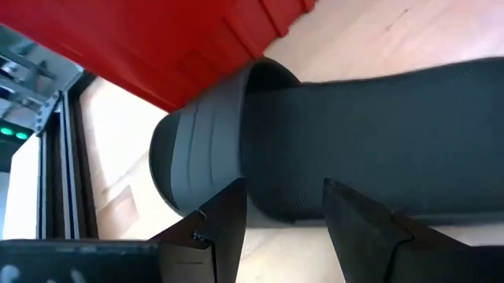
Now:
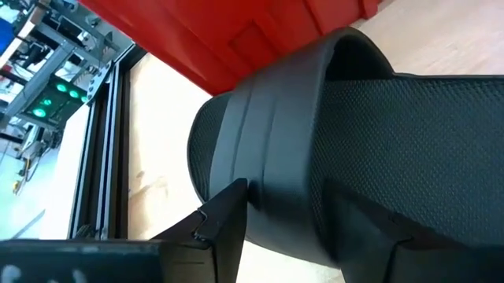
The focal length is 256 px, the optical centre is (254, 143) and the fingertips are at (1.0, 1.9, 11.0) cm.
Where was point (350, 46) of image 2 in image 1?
[263, 68]
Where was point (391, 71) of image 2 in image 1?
[297, 82]
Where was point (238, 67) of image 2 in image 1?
[186, 86]
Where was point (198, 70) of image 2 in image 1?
[150, 90]
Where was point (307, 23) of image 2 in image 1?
[237, 47]
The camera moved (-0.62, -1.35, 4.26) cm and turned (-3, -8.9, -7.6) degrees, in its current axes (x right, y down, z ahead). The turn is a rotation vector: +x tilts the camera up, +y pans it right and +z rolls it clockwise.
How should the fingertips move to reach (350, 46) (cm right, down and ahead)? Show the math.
Same point in image 1: (263, 68)
Lens distortion: small
Without the rotation = (263, 68) rotated by (3, 8.9, 7.6) degrees = (315, 56)
Disparity in x = 315 - 350 = -35 px
Pixels from centre = 315 - 254 = 61 px
Depth = (focal length * move right - pixels from centre * move ahead) / disparity = (256 * (-0.62) - 61 * 4.26) / (-35) = (-158.72 - 259.86) / (-35) = -418.58 / (-35) = 12.0 cm
Right of the camera = (x - centre x) * depth / focal length = (350 - 254) * 12.0 / 256 = 4.5 cm
Down from the camera = (y - centre y) * depth / focal length = (46 - 143) * 12.0 / 256 = -4.5 cm
From the fingertips = (right, down, depth) - fingertips = (4.5, -4.5, 12.0) - (1.0, 1.9, 11.0) = (3.5, -6.4, 1.0) cm
Would closing now pinch that exact spot? no
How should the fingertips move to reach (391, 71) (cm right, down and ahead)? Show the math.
Same point in image 1: (297, 82)
Lens distortion: small
Without the rotation = (297, 82) rotated by (3, 8.9, 7.6) degrees = (349, 74)
Disparity in x = 349 - 391 = -42 px
Pixels from centre = 349 - 254 = 95 px
Depth = (focal length * move right - pixels from centre * move ahead) / disparity = (256 * (-0.62) - 95 * 4.26) / (-42) = (-158.72 - 404.7) / (-42) = -563.42 / (-42) = 13.4 cm
Right of the camera = (x - centre x) * depth / focal length = (391 - 254) * 13.4 / 256 = 7.2 cm
Down from the camera = (y - centre y) * depth / focal length = (71 - 143) * 13.4 / 256 = -3.8 cm
From the fingertips = (right, down, depth) - fingertips = (7.2, -3.8, 13.4) - (1.0, 1.9, 11.0) = (6.2, -5.7, 2.4) cm
Would closing now pinch that exact spot? no
